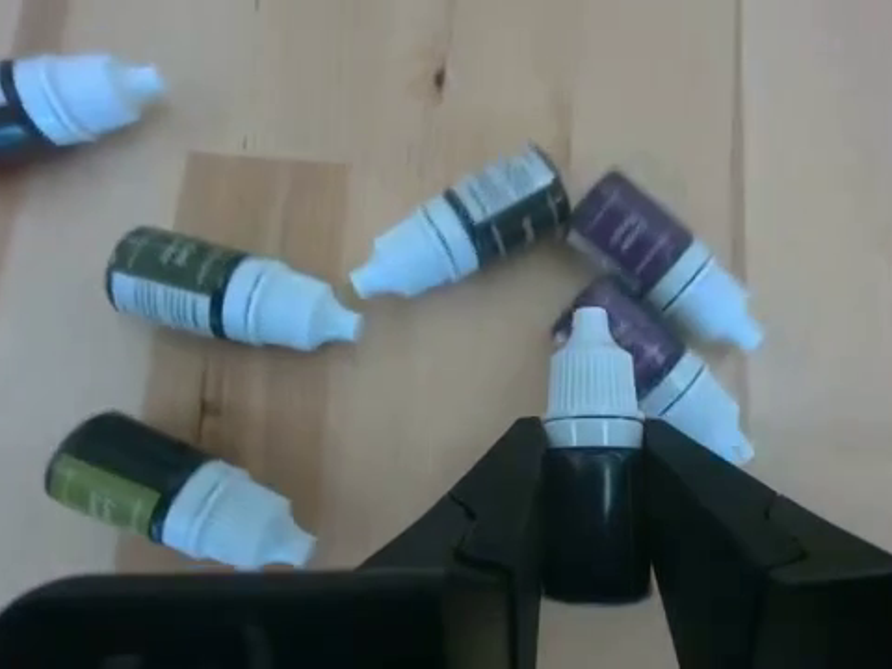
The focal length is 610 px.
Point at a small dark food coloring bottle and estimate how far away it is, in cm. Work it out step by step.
Pixel: (129, 474)
Edges: (61, 445), (309, 554)
Size in the image = sqrt((309 - 61)^2 + (554 - 445)^2) = 271 px
Real size: about 4.8 cm
Depth = focal length * real size / size in the image = 610 * 4.8 / 271 = 10.8 cm
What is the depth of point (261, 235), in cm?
13.7
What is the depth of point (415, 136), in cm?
14.5
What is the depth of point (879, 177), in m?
0.15
